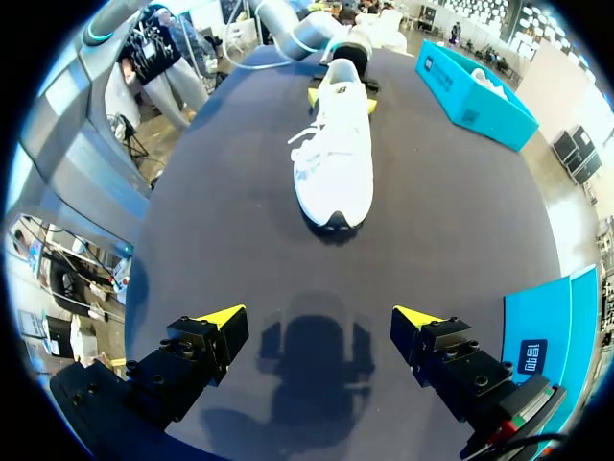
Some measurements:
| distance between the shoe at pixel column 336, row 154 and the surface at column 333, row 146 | 10mm. |
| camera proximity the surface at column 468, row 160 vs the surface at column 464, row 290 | The surface at column 464, row 290. |
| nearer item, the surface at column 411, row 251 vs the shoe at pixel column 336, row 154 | The shoe at pixel column 336, row 154. |
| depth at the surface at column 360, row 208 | 215mm. |
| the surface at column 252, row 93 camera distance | 392mm. |
